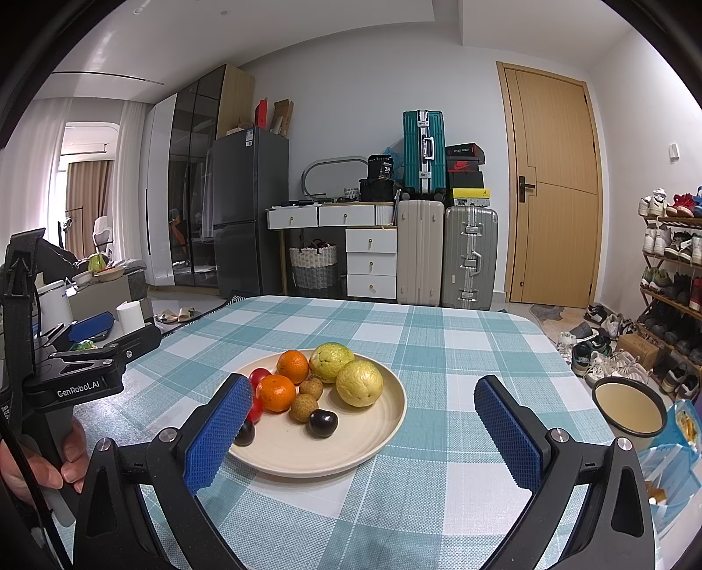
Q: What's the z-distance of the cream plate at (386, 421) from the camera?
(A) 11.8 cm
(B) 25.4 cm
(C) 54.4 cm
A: (B) 25.4 cm
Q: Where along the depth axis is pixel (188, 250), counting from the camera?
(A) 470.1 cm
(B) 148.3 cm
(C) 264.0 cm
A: (C) 264.0 cm
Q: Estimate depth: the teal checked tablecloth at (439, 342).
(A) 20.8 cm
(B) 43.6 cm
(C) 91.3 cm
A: (B) 43.6 cm
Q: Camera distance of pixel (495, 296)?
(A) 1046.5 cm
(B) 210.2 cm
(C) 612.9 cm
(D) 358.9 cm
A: (B) 210.2 cm
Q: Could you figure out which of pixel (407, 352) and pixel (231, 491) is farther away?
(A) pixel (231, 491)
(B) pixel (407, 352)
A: (B) pixel (407, 352)
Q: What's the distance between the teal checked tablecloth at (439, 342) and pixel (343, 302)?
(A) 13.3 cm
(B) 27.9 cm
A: (B) 27.9 cm
